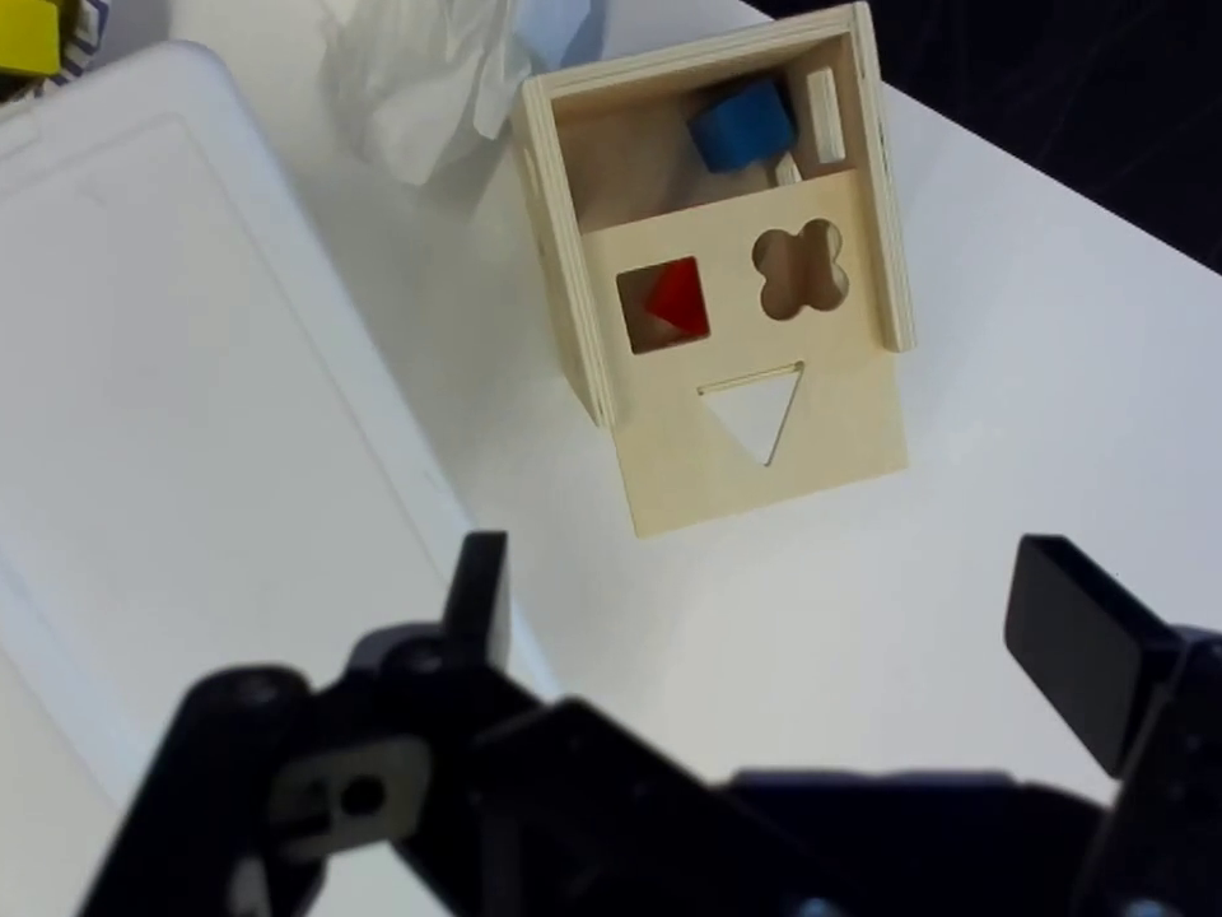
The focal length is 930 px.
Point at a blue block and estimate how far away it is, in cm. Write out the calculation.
Location: (745, 127)
Opposite edges: (694, 143), (790, 110)
Apparent span = sqrt((790 - 694)^2 + (143 - 110)^2) = 102 px
Physical span ≈ 4.8 cm
Depth = focal length * physical span / apparent span = 930 * 4.8 / 102 = 43.8 cm
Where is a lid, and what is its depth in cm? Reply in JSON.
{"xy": [732, 334], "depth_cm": 39.5}
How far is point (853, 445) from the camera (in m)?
0.413
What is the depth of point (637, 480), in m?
0.402
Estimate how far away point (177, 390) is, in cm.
38.3
